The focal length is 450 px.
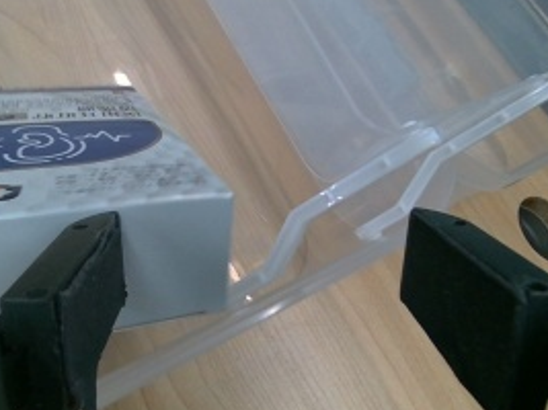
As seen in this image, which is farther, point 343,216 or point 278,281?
point 343,216

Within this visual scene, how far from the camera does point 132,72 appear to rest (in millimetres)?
251

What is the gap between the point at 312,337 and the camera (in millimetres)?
231

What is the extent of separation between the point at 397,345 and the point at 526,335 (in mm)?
191

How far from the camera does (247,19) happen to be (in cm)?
30.0

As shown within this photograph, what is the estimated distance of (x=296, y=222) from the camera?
0.824 ft

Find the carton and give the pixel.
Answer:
[29, 185]

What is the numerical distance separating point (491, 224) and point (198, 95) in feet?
0.690

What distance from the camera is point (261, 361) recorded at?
0.216 meters

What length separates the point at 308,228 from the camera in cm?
25.8

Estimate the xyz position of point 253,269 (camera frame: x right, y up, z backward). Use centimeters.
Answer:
(-1.1, -3.3, -23.0)

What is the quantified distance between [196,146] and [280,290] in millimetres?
91

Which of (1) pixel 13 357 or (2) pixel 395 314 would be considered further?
(2) pixel 395 314

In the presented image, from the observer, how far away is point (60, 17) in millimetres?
248

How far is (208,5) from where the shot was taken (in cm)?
29.4

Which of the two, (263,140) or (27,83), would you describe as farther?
(263,140)

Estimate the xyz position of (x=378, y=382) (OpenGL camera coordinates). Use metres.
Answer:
(0.053, -0.091, -0.235)
